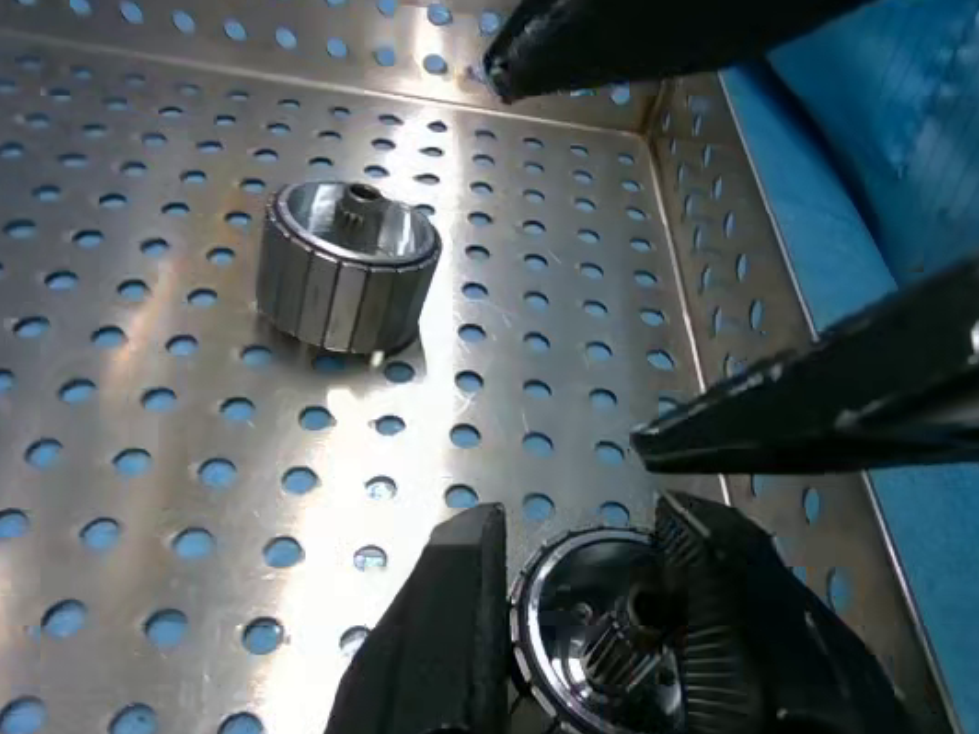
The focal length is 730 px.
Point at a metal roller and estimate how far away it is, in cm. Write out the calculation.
Location: (350, 254)
Edges: (262, 256), (432, 278)
Apparent span = √((432 − 262)² + (278 − 256)²) = 171 px
Actual span ≈ 3.7 cm
Depth = focal length × actual span ÷ apparent span = 730 × 3.7 ÷ 171 = 15.8 cm
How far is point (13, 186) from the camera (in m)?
0.19
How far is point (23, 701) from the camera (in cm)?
11.4
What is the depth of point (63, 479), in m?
0.14
